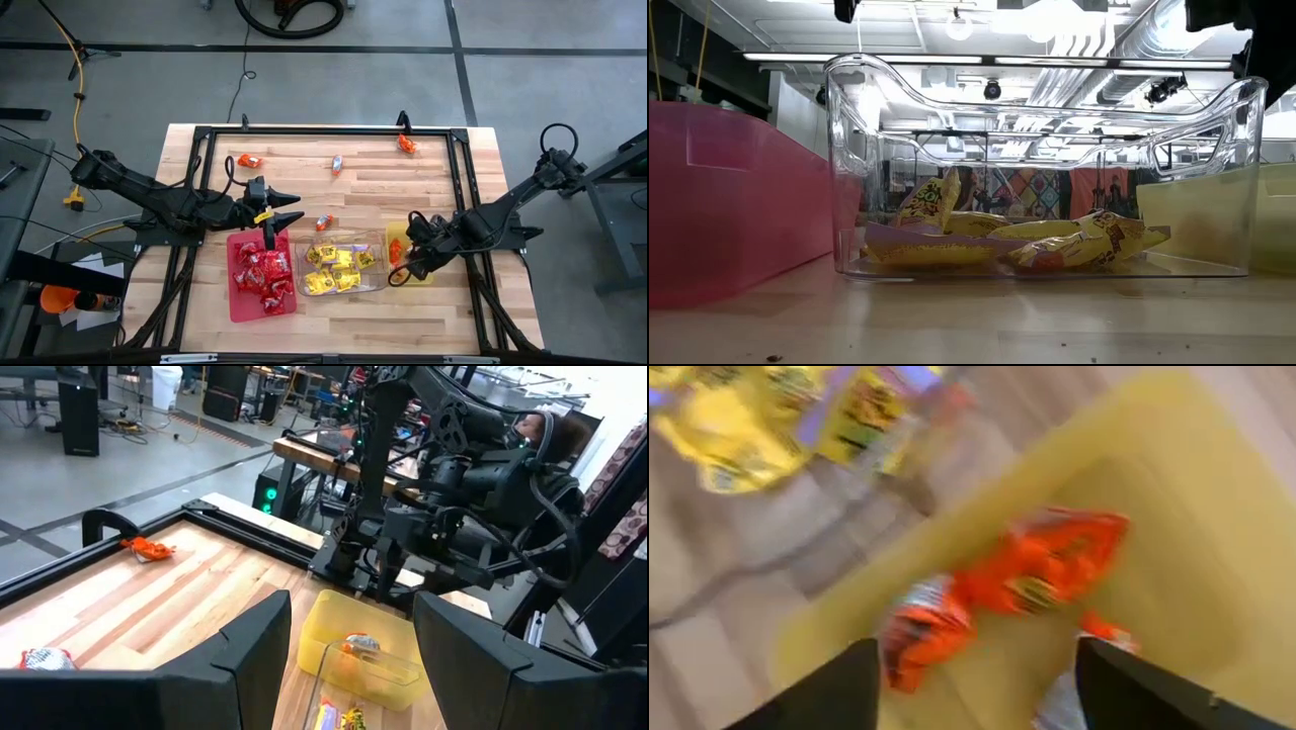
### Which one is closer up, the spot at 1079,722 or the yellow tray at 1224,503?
spot at 1079,722

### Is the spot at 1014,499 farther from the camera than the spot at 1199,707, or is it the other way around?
spot at 1014,499

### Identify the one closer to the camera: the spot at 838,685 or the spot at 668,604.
spot at 838,685

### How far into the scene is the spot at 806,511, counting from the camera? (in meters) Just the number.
0.248

